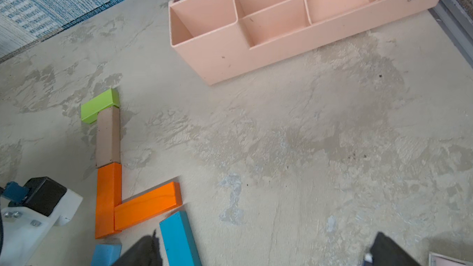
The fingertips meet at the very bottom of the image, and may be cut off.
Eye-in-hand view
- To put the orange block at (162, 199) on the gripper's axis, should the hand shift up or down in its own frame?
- down
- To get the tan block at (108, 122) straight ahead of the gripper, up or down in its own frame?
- down
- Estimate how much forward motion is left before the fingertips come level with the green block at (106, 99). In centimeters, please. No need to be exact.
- 30 cm
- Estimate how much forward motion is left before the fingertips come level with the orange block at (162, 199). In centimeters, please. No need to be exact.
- 16 cm
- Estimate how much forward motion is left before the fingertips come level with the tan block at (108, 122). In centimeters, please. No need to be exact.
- 26 cm
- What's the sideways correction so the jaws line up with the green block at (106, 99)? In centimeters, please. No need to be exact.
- 26 cm left
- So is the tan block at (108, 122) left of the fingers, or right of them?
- left
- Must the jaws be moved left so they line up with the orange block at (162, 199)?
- yes
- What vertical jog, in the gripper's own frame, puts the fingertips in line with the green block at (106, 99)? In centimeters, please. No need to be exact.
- 5 cm down
